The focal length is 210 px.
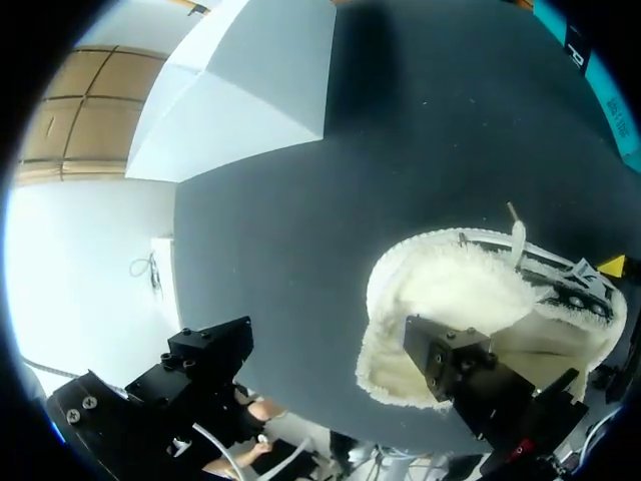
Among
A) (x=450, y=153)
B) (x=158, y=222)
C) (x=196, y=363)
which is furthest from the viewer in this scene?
(x=158, y=222)

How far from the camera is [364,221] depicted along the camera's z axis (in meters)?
0.185

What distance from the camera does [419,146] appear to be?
15.6 centimetres

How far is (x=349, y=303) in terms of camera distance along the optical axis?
19.5cm

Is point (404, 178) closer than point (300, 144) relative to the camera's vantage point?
Yes

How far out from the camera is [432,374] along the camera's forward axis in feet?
0.227

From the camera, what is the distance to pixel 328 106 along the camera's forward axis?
0.633 feet

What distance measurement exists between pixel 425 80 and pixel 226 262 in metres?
0.335

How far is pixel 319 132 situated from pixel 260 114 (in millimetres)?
69

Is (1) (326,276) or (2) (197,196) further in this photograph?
(2) (197,196)

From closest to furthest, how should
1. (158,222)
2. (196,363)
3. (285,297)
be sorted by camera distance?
(196,363)
(285,297)
(158,222)

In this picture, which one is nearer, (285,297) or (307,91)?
(307,91)

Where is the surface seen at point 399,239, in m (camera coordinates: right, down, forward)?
(0.060, -0.006, 0.170)

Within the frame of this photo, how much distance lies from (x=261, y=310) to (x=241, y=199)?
14.6cm

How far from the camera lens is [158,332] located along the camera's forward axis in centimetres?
93.1

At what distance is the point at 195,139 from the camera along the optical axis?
17.2 centimetres

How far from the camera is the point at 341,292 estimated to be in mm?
199

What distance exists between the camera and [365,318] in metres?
0.188

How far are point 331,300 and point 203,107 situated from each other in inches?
8.16

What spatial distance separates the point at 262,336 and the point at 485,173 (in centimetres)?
30.9

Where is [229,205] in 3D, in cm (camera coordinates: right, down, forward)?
(-13.7, -5.8, 27.3)

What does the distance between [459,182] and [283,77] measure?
0.168 meters

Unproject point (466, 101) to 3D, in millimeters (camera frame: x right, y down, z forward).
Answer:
(128, -133, 127)
